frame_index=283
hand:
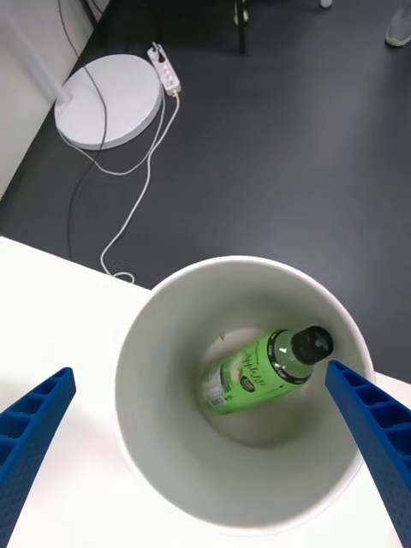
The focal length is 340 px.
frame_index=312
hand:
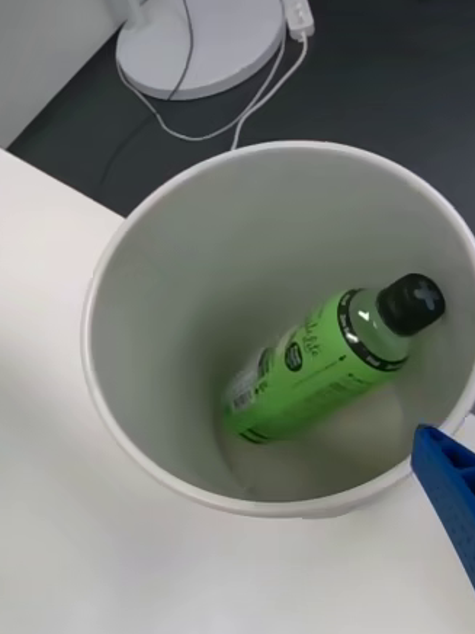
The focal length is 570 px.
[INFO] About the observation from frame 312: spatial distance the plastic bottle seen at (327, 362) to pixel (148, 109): 155 cm.
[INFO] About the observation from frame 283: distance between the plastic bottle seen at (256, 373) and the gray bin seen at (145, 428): 12 cm.
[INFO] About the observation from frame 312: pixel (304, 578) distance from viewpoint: 44 cm.
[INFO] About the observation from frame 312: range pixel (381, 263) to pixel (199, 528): 26 cm.
